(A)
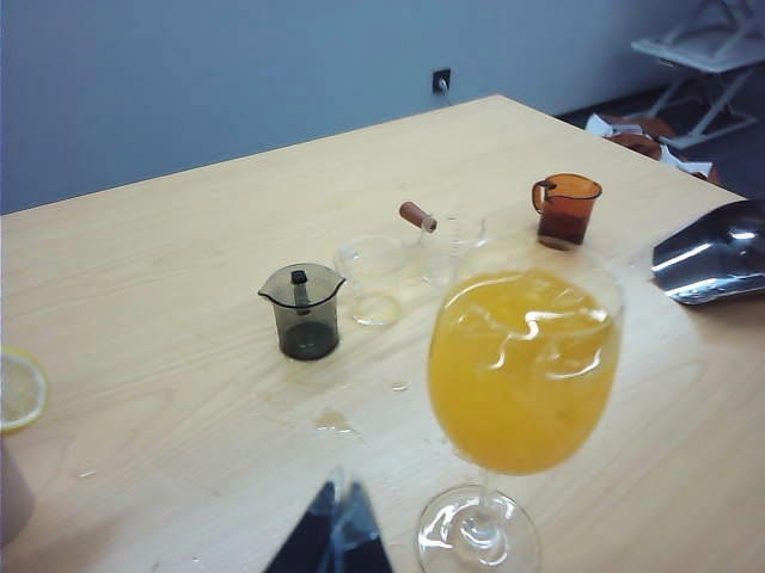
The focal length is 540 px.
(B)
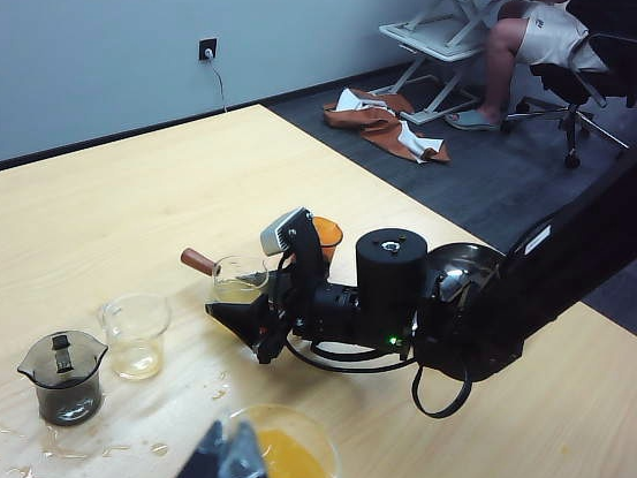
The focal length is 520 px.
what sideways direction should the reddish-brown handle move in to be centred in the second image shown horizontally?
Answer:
Right.
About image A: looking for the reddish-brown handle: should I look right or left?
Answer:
Right.
